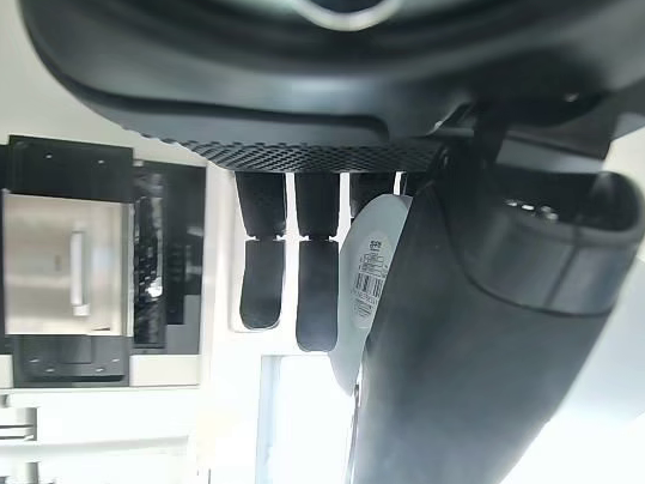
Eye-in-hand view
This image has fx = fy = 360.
- What is the depth value of the point at (577, 338)?
A. 0.04 m
B. 0.06 m
- B
- the depth at the point at (636, 49)?
A. 0.04 m
B. 0.14 m
C. 0.26 m
D. 0.08 m
- A
- Is it the point at (311, 286) or the point at (460, 367) that's closer to the camera?
A. the point at (311, 286)
B. the point at (460, 367)
- B
